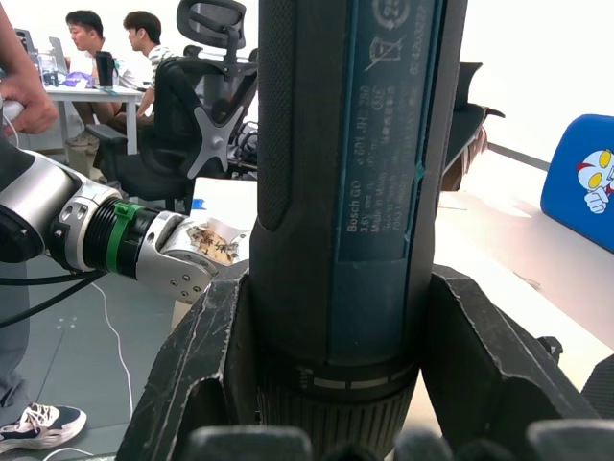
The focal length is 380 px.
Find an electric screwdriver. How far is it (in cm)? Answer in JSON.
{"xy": [357, 74], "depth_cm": 5.6}
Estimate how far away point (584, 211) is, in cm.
60.9
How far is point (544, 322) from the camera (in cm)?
37.3
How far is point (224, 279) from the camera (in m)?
0.076
